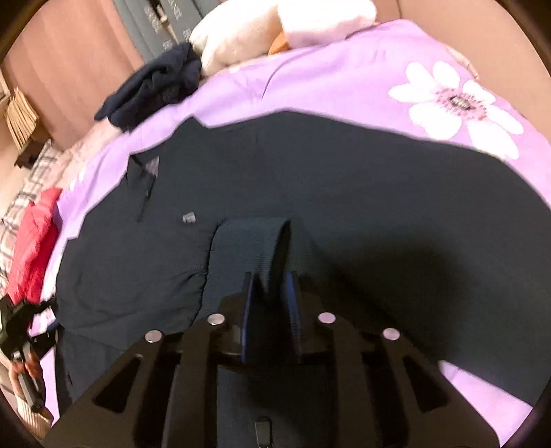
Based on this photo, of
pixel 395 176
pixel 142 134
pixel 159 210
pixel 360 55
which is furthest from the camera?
pixel 142 134

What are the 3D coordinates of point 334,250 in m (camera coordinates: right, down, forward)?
(0.037, 0.016, 0.124)

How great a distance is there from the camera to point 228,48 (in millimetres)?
362

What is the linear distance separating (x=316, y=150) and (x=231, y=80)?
0.29 metres

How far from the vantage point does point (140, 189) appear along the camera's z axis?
29.0 cm

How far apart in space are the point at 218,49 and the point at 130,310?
540 mm

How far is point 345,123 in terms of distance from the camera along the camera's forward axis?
19.7 cm

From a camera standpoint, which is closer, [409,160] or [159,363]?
[159,363]

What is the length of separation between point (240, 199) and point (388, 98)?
257 millimetres

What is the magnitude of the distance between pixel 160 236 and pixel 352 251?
7.49 inches

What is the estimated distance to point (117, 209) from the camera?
11.14 inches

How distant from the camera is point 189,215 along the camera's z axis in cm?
20.4

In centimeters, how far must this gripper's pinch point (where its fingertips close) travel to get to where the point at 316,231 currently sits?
4.3

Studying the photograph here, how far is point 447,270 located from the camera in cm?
8.2

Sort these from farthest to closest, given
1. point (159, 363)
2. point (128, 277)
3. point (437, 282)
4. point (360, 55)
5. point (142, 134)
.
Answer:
1. point (142, 134)
2. point (360, 55)
3. point (128, 277)
4. point (437, 282)
5. point (159, 363)

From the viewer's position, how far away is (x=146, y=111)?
35.3 cm

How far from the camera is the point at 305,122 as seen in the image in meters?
0.21

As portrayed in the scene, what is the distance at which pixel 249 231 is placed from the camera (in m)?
0.15

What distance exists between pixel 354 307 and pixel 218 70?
1.814ft

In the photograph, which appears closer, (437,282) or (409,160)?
(437,282)

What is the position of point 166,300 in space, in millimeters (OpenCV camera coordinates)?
(-90, 65, 154)

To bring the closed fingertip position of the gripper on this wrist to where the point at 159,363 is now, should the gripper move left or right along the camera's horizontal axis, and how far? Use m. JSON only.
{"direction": "left", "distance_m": 0.040}

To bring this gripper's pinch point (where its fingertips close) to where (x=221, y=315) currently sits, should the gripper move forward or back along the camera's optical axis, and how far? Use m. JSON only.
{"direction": "back", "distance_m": 0.047}

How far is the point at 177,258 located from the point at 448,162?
24.3 cm

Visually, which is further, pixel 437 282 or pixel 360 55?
pixel 360 55

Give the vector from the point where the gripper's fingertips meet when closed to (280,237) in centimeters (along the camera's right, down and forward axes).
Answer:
(0.4, -2.8, 1.0)

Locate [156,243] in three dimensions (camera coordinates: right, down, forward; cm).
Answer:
(-12.5, 2.1, 20.1)
